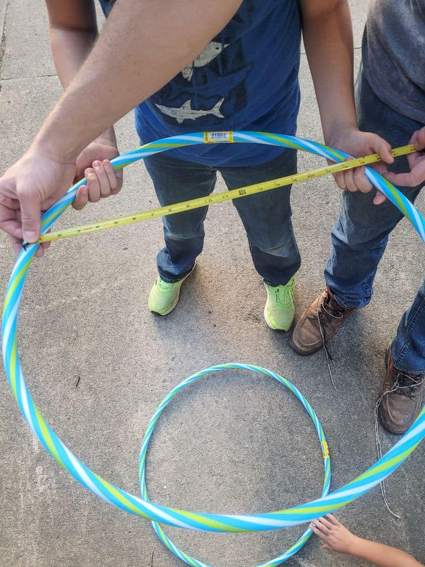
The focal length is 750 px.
Input: Distance from the blue jeans near (x=250, y=211) to the brown leather boot near (x=317, y=324) (m)?
Output: 0.49 metres
Input: Tell me the distance between the camera and the blue jeans near (x=250, y=211). I need it in m.
Output: 1.74 metres
Input: At what distance from the camera does the yellow tape measure near (x=218, y=195) appear (m)?
Output: 1.51 metres
Input: distance camera the surface at (x=31, y=241)
I need it in m.
Output: 1.45 metres
